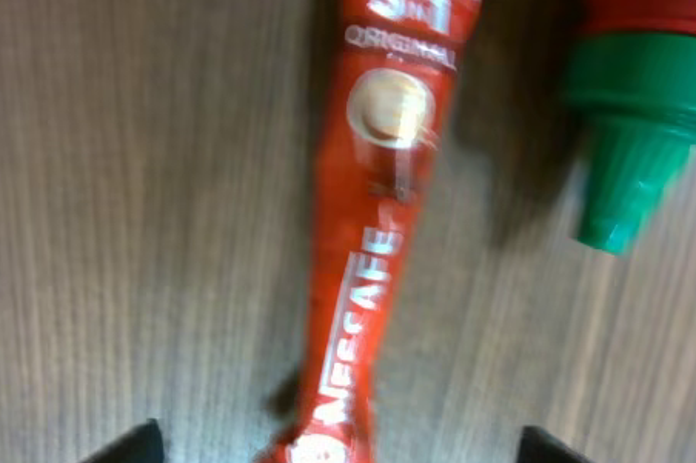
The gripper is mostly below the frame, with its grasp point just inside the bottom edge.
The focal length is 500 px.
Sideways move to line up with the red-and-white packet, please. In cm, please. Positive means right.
+1.4
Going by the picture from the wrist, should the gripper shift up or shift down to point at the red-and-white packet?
up
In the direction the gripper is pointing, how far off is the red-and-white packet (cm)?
4.6
